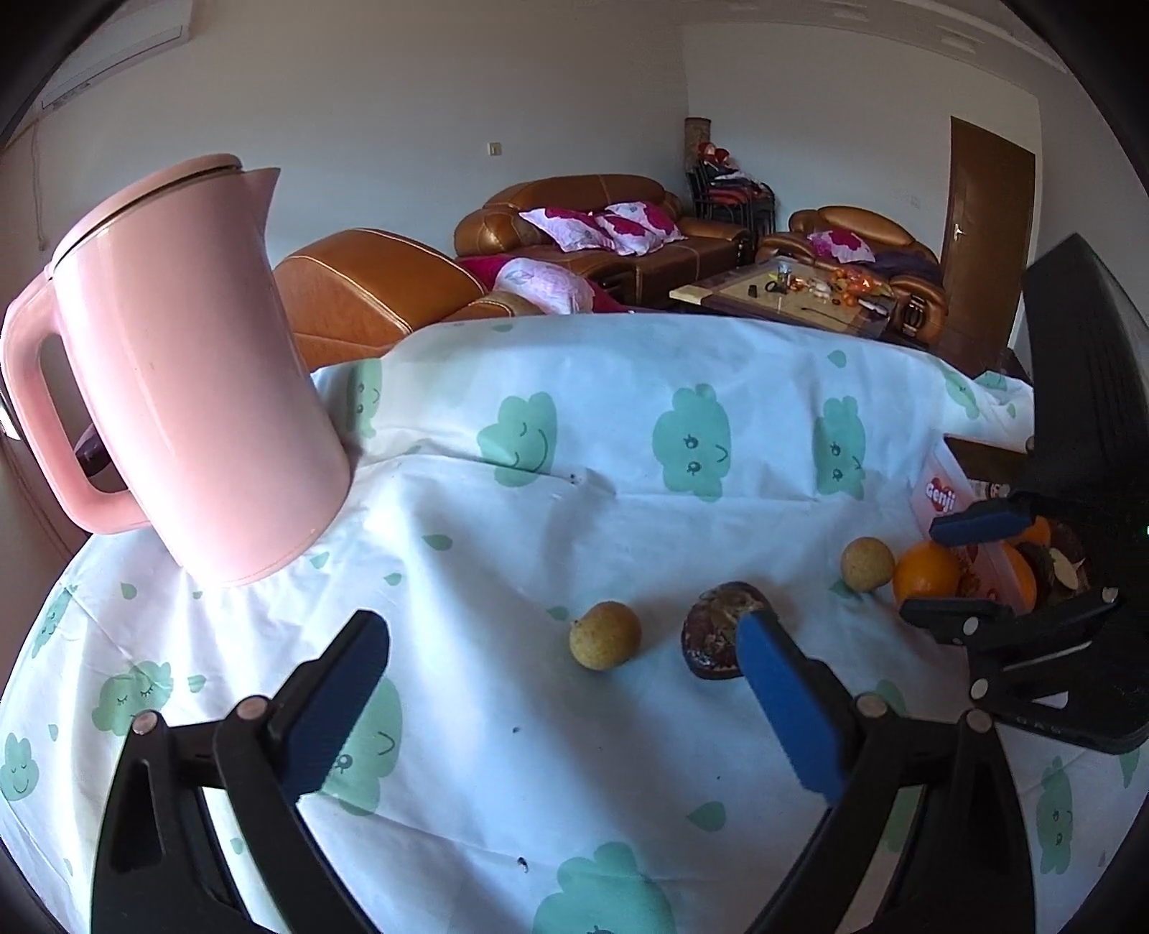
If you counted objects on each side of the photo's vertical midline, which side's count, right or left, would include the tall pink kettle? Left
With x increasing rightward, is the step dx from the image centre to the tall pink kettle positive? No
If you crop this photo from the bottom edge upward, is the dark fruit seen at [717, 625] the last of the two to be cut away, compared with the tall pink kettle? No
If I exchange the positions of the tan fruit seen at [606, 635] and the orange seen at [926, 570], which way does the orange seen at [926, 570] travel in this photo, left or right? Left
